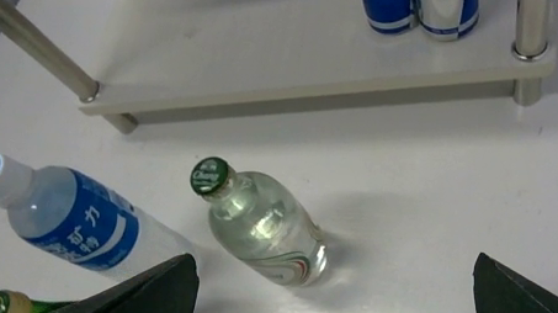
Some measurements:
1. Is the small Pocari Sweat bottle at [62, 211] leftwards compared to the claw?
yes
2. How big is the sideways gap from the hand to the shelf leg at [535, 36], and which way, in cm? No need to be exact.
right: 15
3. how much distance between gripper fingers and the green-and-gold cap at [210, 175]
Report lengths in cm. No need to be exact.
18
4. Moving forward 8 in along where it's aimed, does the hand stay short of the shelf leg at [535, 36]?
yes
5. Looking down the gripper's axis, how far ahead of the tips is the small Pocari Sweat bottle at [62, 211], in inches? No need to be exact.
5
